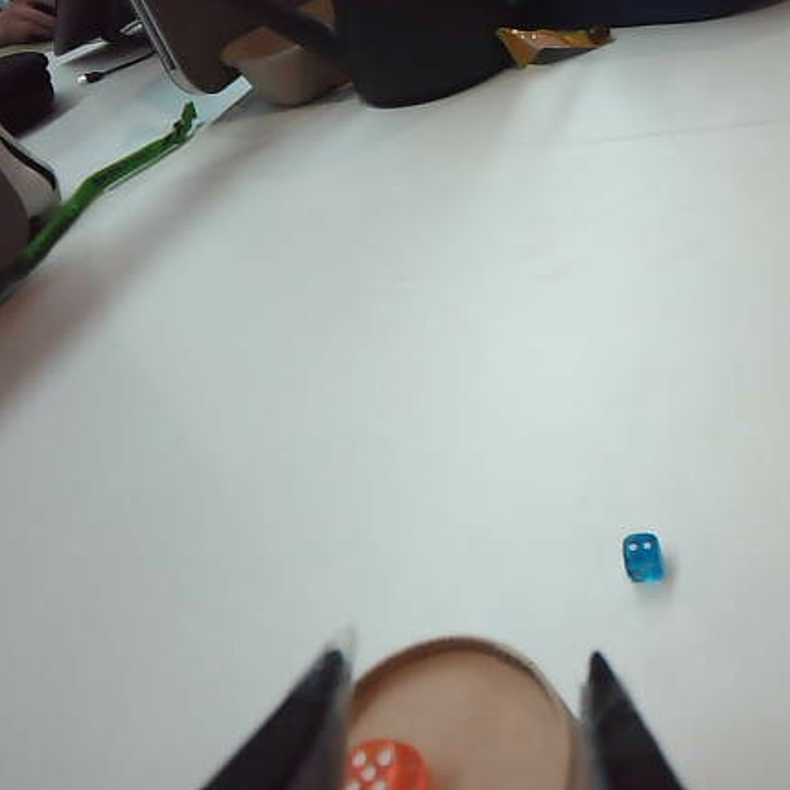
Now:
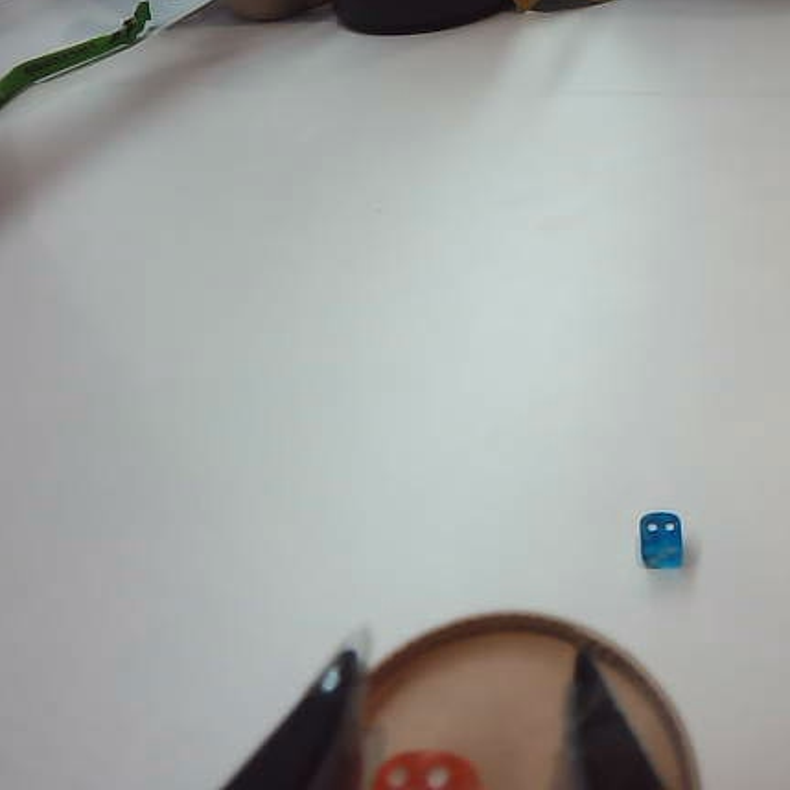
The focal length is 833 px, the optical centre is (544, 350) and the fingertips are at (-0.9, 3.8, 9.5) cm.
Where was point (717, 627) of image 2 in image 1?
[692, 629]
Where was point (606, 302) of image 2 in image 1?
[599, 341]
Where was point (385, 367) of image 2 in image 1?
[409, 418]
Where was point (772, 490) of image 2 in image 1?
[744, 502]
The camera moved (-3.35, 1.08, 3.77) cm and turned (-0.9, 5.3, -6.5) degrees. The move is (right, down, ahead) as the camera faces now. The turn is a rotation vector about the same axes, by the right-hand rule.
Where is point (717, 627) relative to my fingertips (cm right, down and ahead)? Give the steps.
Match in image 1: (692, 629)
Lens distortion: small
Without the rotation = (692, 629) rotated by (0.9, -5.3, 6.5) degrees = (582, 622)
Parallax in x = 582 − 717 = -135 px
Pixels from centre = 582 − 544 = 38 px
Depth = (focal length × move right − pixels from centre × move ahead) / parallax = (833 × (-3.35) − 38 × 3.77) / (-135) = (-2790.55 − 143.26) / (-135) = -2933.81 / (-135) = 21.7 cm
Right of the camera = (x − centre x) × depth / focal length = (717 − 544) × 21.7 / 833 = 4.5 cm
Down from the camera = (y − centre y) × depth / focal length = (627 − 350) × 21.7 / 833 = 7.2 cm
Offset = (right, down, depth) − fingertips = (4.5, 7.2, 21.7) − (-0.9, 3.8, 9.5) = (5.4, 3.4, 12.2) cm
Between the fingers? no
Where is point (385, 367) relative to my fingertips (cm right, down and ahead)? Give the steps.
Match in image 1: (409, 418)
Lens distortion: small
Without the rotation = (409, 418) rotated by (0.9, -5.3, 6.5) degrees = (323, 386)
Parallax in x = 323 − 385 = -62 px
Pixels from centre = 323 − 544 = -221 px
Depth = (focal length × move right − pixels from centre × move ahead) / parallax = (833 × (-3.35) − (-221) × 3.77) / (-62) = (-2790.55 − (-833.17)) / (-62) = -1957.38 / (-62) = 31.6 cm
Right of the camera = (x − centre x) × depth / focal length = (385 − 544) × 31.6 / 833 = -6.0 cm
Down from the camera = (y − centre y) × depth / focal length = (367 − 350) × 31.6 / 833 = 0.6 cm
Offset = (right, down, depth) − fingertips = (-6.0, 0.6, 31.6) − (-0.9, 3.8, 9.5) = (-5.1, -3.2, 22.1) cm
Between the fingers? no
